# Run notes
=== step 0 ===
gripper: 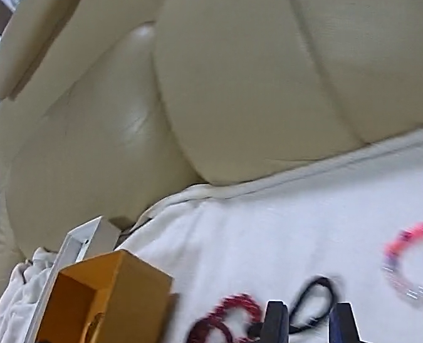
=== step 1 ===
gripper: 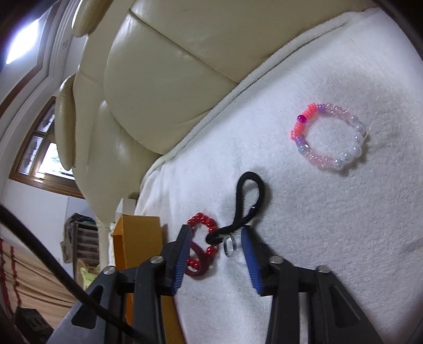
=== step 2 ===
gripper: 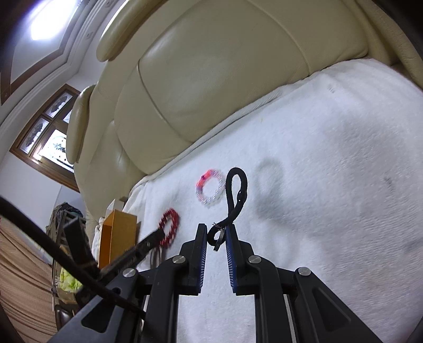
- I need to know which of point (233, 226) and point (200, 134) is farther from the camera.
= point (200, 134)
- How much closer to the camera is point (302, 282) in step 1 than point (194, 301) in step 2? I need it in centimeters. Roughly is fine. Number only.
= 10
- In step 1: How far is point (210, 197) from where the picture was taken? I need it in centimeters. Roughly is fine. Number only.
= 17
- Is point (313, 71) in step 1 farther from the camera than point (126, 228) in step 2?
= nope
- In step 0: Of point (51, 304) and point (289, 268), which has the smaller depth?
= point (289, 268)
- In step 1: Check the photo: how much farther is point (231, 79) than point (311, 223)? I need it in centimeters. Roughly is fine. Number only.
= 8
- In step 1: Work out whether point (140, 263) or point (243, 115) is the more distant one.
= point (140, 263)
